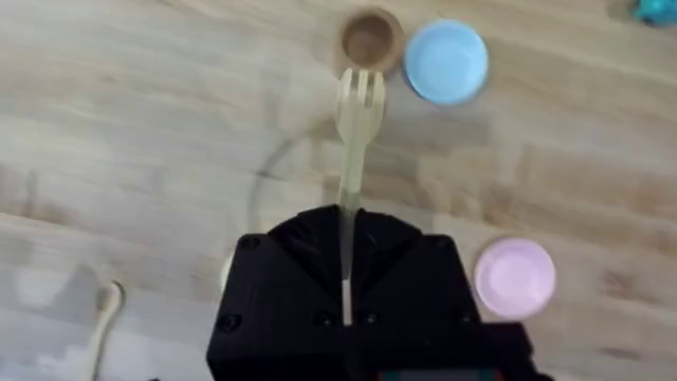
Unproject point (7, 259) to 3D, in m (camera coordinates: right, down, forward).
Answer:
(-0.312, 0.070, 0.360)

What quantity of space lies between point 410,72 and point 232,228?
226 mm

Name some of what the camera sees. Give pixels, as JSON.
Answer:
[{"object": "small light wooden fork", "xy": [354, 138]}]

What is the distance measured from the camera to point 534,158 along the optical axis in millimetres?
387

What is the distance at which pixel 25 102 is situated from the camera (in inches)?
14.05

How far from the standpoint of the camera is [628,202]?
0.40m

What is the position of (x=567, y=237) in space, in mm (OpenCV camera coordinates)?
(228, 53, 392)

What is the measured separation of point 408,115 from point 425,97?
0.02 m

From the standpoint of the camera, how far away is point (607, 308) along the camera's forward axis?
0.40 m

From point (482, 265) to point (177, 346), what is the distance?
12.09 inches

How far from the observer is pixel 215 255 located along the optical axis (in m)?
0.37

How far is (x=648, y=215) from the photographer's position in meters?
0.40

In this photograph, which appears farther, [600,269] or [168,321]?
[600,269]

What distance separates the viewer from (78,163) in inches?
14.22

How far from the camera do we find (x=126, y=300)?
0.37 metres

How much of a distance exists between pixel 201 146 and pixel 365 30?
0.611ft

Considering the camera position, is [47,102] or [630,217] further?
[630,217]
